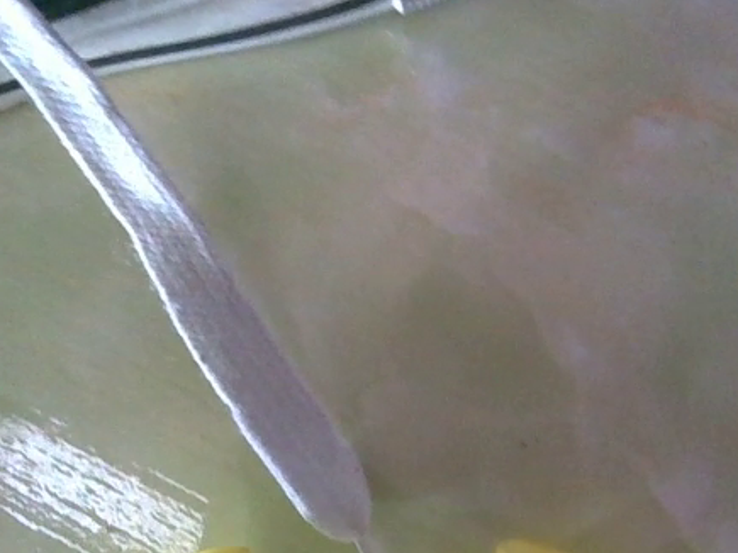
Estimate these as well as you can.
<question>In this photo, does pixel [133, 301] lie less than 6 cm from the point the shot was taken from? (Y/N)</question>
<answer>N</answer>
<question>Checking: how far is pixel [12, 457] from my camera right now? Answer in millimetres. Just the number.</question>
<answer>103</answer>
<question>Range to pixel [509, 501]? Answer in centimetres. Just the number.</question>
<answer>9.4</answer>
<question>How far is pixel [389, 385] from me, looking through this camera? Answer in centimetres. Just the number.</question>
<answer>9.7</answer>
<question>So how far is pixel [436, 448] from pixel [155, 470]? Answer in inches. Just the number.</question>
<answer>1.7</answer>
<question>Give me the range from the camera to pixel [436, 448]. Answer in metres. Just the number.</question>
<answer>0.096</answer>
